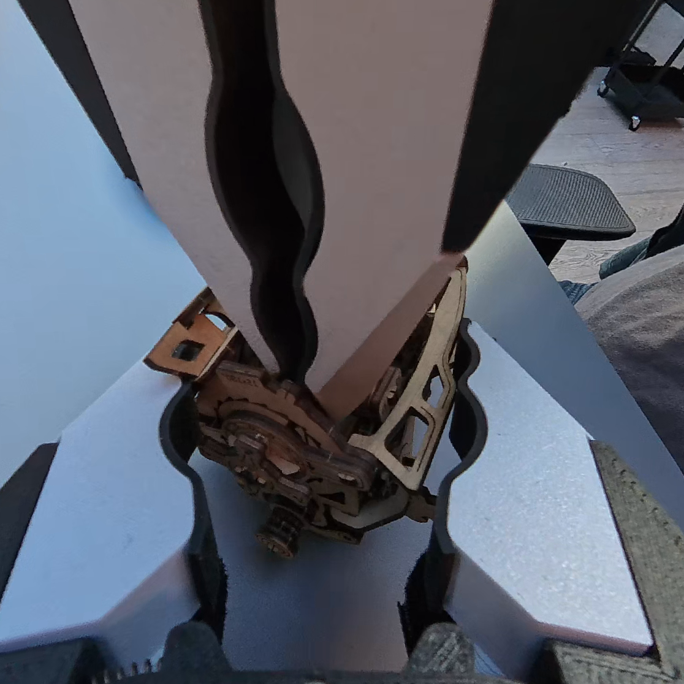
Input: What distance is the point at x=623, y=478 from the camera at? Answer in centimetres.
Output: 8.2 cm
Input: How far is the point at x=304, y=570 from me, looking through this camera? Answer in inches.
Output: 5.9 in
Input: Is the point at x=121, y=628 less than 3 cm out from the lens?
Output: Nope
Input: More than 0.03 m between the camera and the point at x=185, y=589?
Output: Yep
